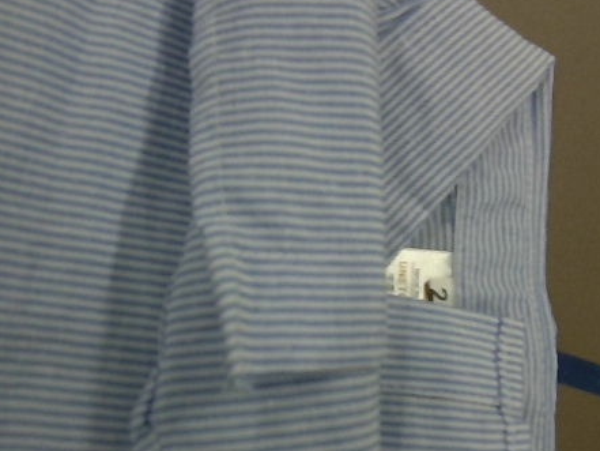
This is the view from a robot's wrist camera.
Give the depth of the surface at column 120, row 61 relative to the camera. Give it in centimeters. Tell me briefly.

The surface at column 120, row 61 sits about 15.5 centimetres away.

For the surface at column 293, row 102 and the surface at column 514, row 121, whose distance to the camera is larger? Tell me briefly.

The surface at column 514, row 121.

the surface at column 568, row 284 vs the surface at column 206, row 180, which is further away
Tell me briefly.

Probably the surface at column 568, row 284.

What's nearer the camera in this picture, the surface at column 512, row 259 or the surface at column 117, row 274? Tell me briefly.

The surface at column 117, row 274 is closer.

